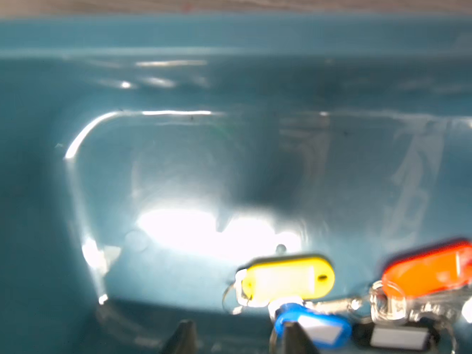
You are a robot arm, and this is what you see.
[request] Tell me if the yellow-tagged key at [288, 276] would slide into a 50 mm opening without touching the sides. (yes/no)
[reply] yes
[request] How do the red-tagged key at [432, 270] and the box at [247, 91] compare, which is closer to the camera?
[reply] the box
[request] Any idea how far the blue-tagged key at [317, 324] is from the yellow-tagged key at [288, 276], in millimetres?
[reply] 36 mm
